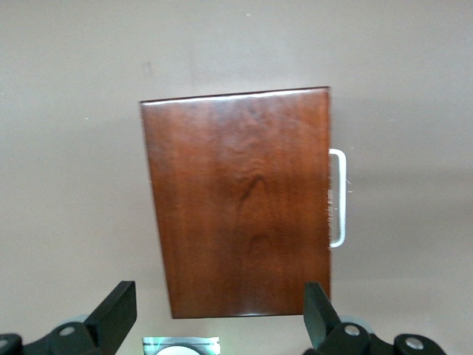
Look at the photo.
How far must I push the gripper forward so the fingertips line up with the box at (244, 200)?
About 25.1 cm
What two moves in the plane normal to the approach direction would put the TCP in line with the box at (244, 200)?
Right: 1.9 cm, then up: 1.1 cm
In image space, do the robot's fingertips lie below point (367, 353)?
No
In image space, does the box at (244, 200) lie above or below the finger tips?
Above
